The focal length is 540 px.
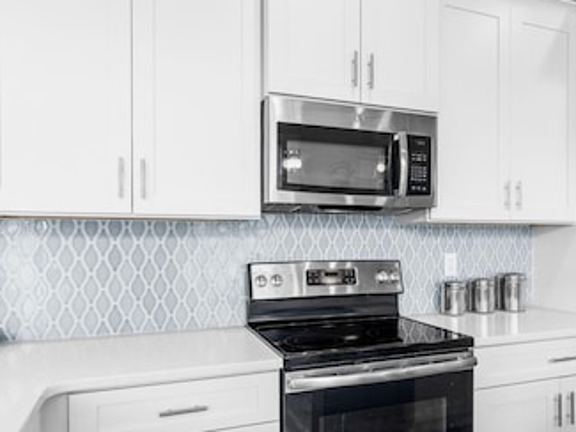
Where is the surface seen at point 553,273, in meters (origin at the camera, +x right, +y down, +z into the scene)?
(1.46, 0.32, 2.80)

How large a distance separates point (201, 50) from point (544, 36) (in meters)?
1.72

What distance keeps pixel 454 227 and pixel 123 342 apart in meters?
1.70

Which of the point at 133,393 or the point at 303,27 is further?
the point at 303,27

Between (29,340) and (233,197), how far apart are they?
0.94 m

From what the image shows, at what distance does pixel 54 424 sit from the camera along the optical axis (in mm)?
1538

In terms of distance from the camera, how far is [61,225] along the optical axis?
2.17 m

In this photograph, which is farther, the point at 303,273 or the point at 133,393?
the point at 303,273

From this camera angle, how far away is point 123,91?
6.39 ft

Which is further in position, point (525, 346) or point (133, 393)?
point (525, 346)

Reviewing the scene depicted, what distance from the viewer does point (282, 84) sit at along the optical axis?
205cm

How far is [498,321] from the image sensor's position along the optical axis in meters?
2.45

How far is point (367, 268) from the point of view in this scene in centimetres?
248

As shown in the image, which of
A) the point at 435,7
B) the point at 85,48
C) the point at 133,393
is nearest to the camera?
the point at 133,393

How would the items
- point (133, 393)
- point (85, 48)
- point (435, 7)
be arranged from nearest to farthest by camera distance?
1. point (133, 393)
2. point (85, 48)
3. point (435, 7)

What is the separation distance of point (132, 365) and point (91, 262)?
63 centimetres

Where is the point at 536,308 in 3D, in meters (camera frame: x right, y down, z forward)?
(1.39, 0.52, 2.85)

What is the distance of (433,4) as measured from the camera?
227 centimetres

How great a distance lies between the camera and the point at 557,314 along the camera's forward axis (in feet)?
8.70

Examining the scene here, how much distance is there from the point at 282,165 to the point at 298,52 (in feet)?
1.43

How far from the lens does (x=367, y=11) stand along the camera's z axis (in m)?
2.18

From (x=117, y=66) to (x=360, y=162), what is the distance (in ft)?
3.09

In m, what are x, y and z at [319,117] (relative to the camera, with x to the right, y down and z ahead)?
(0.13, -0.37, 2.09)
